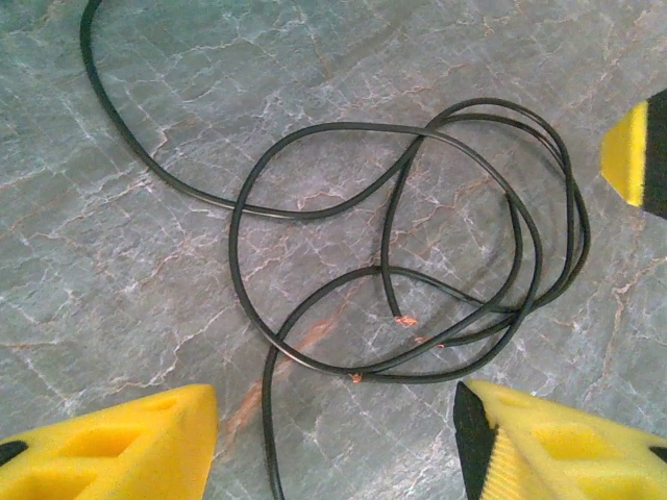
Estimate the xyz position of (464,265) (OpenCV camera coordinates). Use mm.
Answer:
(60, 6, 182)

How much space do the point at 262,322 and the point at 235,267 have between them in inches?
0.87

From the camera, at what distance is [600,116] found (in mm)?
237

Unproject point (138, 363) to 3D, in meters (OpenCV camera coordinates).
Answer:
(-0.063, 0.037, 0.134)

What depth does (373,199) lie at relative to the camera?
177 mm

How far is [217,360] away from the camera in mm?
142

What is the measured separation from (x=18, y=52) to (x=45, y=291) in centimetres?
8.9

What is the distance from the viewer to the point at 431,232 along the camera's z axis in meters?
0.181

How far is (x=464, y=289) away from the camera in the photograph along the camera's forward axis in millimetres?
179

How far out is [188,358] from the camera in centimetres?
13.9

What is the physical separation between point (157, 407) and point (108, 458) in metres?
0.017

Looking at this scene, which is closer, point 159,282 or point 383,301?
point 159,282

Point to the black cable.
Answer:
(233, 229)

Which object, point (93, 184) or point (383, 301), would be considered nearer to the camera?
point (93, 184)

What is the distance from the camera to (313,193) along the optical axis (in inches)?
6.65

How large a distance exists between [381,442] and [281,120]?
134 millimetres

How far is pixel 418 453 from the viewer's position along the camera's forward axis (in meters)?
0.154

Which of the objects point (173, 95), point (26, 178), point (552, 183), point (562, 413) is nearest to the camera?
point (562, 413)
